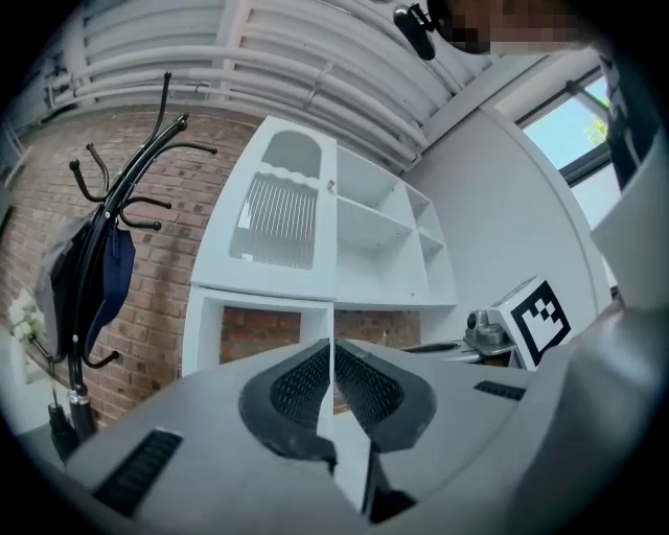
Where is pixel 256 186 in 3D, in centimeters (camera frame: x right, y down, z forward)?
(-19.3, -19.8, 34.8)

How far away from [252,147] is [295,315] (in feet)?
1.985

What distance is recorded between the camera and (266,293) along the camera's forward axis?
291 mm

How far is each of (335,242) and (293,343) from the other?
1.430ft

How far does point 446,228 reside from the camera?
1.072m

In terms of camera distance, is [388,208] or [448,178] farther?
[448,178]

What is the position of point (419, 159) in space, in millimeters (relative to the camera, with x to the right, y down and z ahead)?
(783, -967, 1173)

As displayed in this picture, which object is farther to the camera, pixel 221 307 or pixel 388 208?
pixel 388 208

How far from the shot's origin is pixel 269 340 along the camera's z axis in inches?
21.06

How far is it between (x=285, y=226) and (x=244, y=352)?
47.2 cm

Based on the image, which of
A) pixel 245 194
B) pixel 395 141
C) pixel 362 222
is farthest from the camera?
pixel 395 141

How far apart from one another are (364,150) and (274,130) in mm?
1099

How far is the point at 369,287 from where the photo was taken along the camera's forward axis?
0.741 meters

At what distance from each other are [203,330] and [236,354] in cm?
30.7

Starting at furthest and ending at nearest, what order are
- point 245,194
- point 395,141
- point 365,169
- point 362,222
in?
point 395,141, point 365,169, point 362,222, point 245,194

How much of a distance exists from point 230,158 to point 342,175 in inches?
24.24

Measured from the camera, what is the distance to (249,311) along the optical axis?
0.533 meters

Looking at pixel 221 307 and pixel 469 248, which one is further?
pixel 469 248

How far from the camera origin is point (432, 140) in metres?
1.155

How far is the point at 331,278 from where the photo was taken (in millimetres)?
361

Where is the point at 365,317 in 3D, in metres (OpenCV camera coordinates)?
(0.161, 0.264, 0.770)

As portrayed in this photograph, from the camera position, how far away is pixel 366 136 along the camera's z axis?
1.050 metres

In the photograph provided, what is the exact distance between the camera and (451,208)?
1.053 metres
